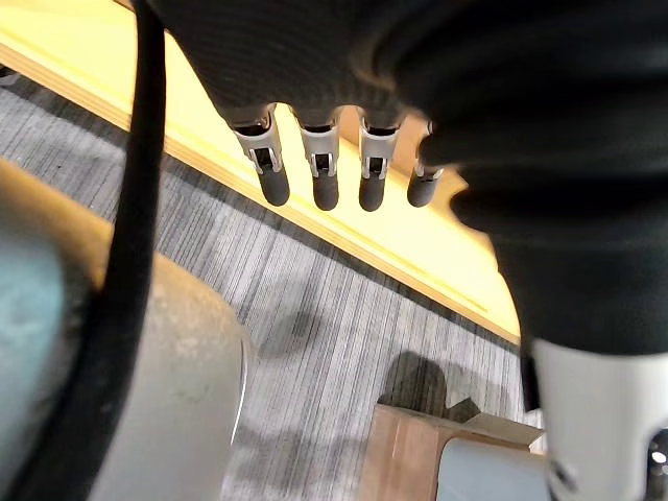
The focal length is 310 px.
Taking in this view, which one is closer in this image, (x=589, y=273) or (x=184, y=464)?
(x=589, y=273)

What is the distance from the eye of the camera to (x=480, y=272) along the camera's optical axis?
64.4 cm

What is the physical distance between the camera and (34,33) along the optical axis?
30.9 cm

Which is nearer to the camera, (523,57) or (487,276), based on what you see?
(523,57)

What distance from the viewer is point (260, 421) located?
52.3cm

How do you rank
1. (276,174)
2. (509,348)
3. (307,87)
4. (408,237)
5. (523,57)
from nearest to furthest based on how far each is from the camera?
1. (523,57)
2. (307,87)
3. (276,174)
4. (408,237)
5. (509,348)

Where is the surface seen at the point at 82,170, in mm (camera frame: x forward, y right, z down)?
(447, -378, -130)

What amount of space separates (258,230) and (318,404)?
0.346 meters

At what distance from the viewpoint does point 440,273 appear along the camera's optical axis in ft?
1.913

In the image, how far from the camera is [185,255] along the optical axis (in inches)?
19.75

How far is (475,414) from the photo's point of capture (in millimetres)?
834

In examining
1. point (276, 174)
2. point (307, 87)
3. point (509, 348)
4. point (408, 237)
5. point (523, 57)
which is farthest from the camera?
point (509, 348)

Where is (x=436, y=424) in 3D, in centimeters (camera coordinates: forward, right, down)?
(57.8, 17.0, 30.3)

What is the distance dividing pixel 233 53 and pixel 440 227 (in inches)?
22.56

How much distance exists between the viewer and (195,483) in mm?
83

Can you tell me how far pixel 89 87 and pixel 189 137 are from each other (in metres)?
0.109

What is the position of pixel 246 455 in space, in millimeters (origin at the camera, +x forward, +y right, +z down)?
(503, -158, 315)

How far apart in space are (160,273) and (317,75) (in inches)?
2.37

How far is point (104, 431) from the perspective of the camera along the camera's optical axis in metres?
0.052

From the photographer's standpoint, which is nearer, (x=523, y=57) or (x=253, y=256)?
(x=523, y=57)

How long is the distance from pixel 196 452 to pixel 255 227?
518 mm

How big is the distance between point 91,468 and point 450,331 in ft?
2.819

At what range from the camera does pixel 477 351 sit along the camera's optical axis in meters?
0.880
